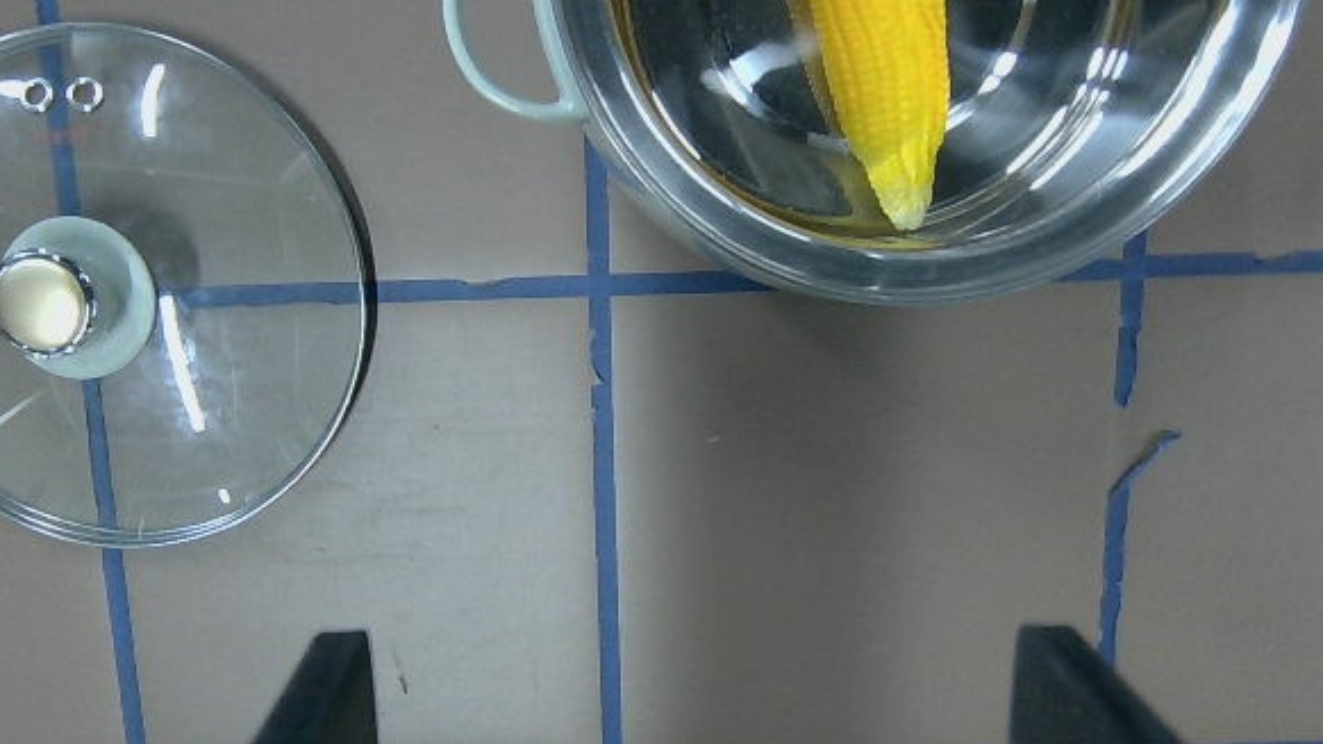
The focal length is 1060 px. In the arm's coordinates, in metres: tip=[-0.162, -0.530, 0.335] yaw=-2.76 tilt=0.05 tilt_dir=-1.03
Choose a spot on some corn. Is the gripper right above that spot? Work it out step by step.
Corn: at (871, 17)
Going straight down, the gripper lands at: (661, 367)
Error right in the picture ≈ 0.073 m
Error up in the picture ≈ 0.134 m
Picture right, in the arm's axes = (cos(yaw), sin(yaw)) = (cos(-2.76), sin(-2.76)) = (-0.928, -0.372)
Picture up, in the arm's axes = (-sin(yaw), cos(yaw)) = (0.372, -0.928)
Move = error right × picture right + error up × picture up = 0.073 × (-0.928, -0.372) + 0.134 × (0.372, -0.928) = (-0.018, -0.152) m
Goal = tip + move = (-0.162, -0.530) + (-0.018, -0.152) = (-0.180, -0.682) m
Distance to move = √((-0.018)² + (-0.152)²) = 0.153 m
Lined up (within 0.02 m)? 0.153 ≥ 0.02, so no
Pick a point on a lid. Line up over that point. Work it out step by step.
Lid: at (119, 280)
Going straight down, the gripper lands at: (661, 367)
Error right in the picture ≈ -0.233 m
Error up in the picture ≈ 0.045 m
Picture right, in the arm's axes = (cos(yaw), sin(yaw)) = (cos(-2.76), sin(-2.76)) = (-0.928, -0.372)
Picture up, in the arm's axes = (-sin(yaw), cos(yaw)) = (0.372, -0.928)
Move = error right × picture right + error up × picture up = -0.233 × (-0.928, -0.372) + 0.045 × (0.372, -0.928) = (0.233, 0.045) m
Goal = tip + move = (-0.162, -0.530) + (0.233, 0.045) = (0.071, -0.485) m
Distance to move = √(0.233² + 0.045²) = 0.237 m
Already lined up (within 0.02 m)? 0.237 ≥ 0.02, so no
